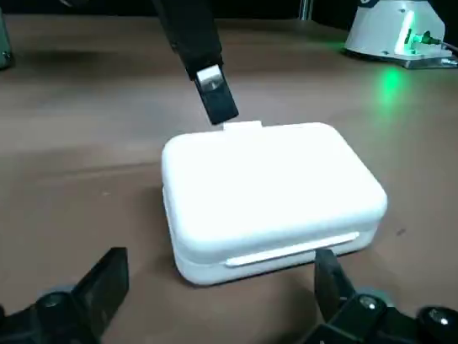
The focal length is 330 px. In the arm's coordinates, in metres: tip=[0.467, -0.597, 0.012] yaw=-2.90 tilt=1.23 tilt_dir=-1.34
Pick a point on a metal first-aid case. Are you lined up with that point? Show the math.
Metal first-aid case: pixel (258, 196)
Spot straight below the gripper: (223, 252)
Error right in the image ≈ 0.016 m
Error up in the image ≈ 0.010 m
Image right, in the arm's axes = (cos(yaw), sin(yaw)) = (cos(-2.90), sin(-2.90)) = (-0.971, -0.239)
Image up, in the arm's axes = (-sin(yaw), cos(yaw)) = (0.239, -0.971)
Move = error right × image right + error up × image up = 0.016 × (-0.971, -0.239) + 0.010 × (0.239, -0.971) = (-0.013, -0.014) m
New position = tip + move = (0.467, -0.597) + (-0.013, -0.014) = (0.454, -0.611) m
Length of the move = √((-0.013)² + (-0.014)²) = 0.019 m
Lined up (within 0.02 m)? 0.019 < 0.02, so yes
